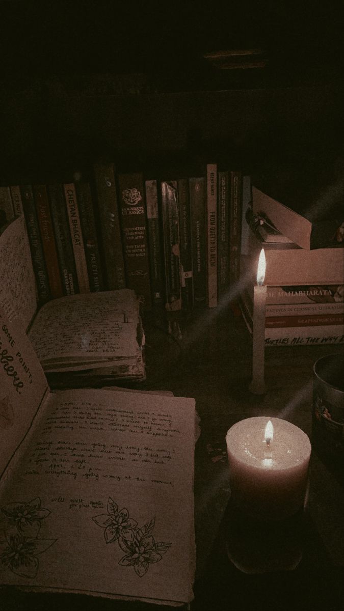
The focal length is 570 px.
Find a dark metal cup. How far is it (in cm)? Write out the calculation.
Pixel: (328, 412)
Edge pixels: (327, 355), (342, 482)
Size in the image = √((342 − 327)² + (482 − 355)²) = 128 px
Real size ≈ 10.8 cm
Distance from the camera = focal length × real size / size in the image = 570 × 10.8 / 128 = 48.1 cm
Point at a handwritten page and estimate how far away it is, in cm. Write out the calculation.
Pixel: (86, 329)
Edge pixels: (32, 341), (139, 318)
Size in the image = √((139 − 32)² + (341 − 318)²) = 109 px
Real size ≈ 12.2 cm
Distance from the camera = focal length × real size / size in the image = 570 × 12.2 / 109 = 63.8 cm
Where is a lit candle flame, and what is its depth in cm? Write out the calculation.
Pixel: (261, 268)
Edge pixels: (259, 286), (262, 248)
Size in the image = √((262 − 259)² + (286 − 248)²) = 38 px
Real size ≈ 3.6 cm
Distance from the camera = focal length × real size / size in the image = 570 × 3.6 / 38 = 54.0 cm
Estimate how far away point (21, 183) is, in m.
0.689
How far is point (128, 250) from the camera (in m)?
0.732
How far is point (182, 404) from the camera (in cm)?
52.9
